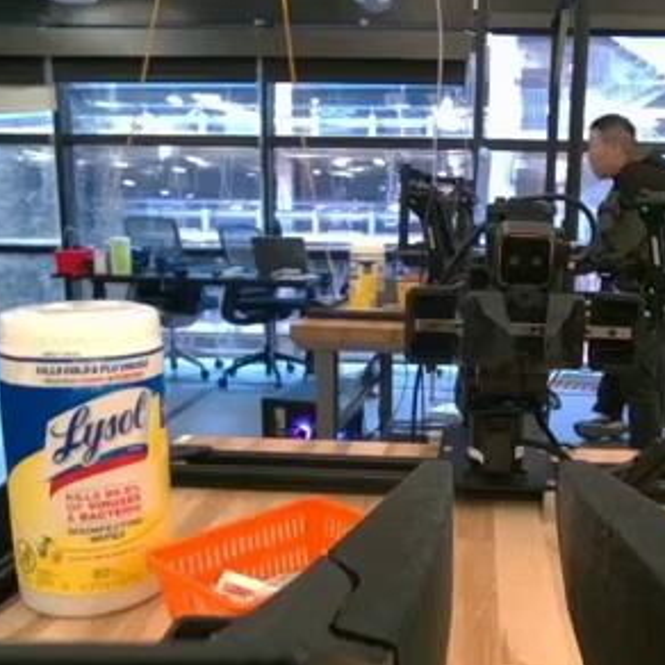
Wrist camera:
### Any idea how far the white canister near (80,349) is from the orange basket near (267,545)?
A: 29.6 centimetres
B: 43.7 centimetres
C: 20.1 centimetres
C

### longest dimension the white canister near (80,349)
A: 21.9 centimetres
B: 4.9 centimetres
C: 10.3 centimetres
A

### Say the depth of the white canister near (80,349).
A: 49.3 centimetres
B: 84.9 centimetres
A

